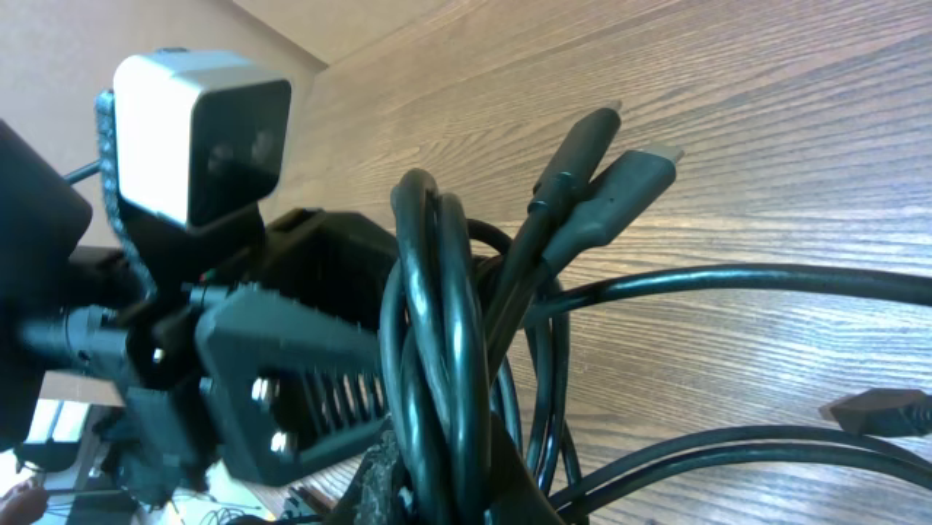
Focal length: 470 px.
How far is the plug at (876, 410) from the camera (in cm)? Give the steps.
Physical span ~ 2.6 cm
Opposite edges: (876, 388), (876, 435)
Apparent span = 435 - 388 = 47 px
Depth = focal length * physical span / apparent span = 470 * 2.6 / 47 = 26.0 cm
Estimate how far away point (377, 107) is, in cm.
80.2
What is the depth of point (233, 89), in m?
0.127
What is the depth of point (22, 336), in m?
0.173
